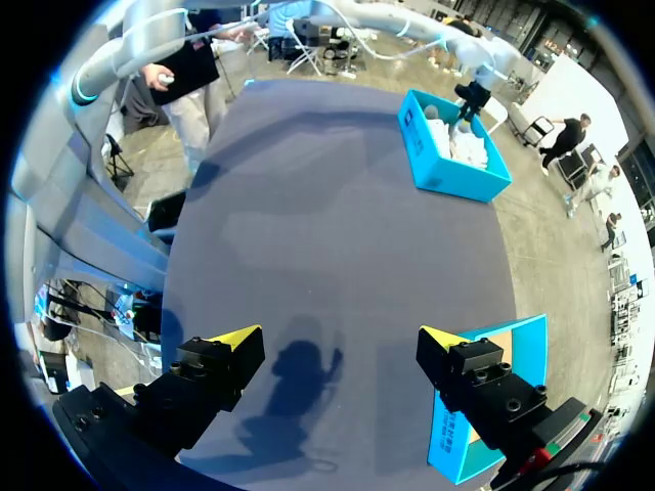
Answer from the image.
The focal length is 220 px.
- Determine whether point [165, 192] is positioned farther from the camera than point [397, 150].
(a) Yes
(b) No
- (a) Yes
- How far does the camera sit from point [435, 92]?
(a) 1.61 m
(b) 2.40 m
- (b) 2.40 m
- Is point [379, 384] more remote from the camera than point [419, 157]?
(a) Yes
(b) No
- (b) No
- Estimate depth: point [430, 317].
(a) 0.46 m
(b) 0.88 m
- (a) 0.46 m
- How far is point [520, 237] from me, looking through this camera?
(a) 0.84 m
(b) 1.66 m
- (b) 1.66 m
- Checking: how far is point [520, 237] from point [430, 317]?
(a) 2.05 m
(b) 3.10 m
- (a) 2.05 m
